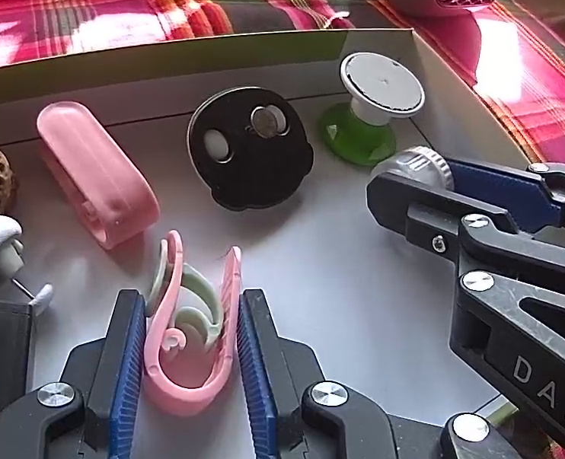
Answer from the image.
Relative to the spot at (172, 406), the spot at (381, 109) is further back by 5 centimetres.
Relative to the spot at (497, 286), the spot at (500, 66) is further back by 18 centimetres.
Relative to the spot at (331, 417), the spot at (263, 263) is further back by 7 centimetres.
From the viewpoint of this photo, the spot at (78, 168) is 12 centimetres away.
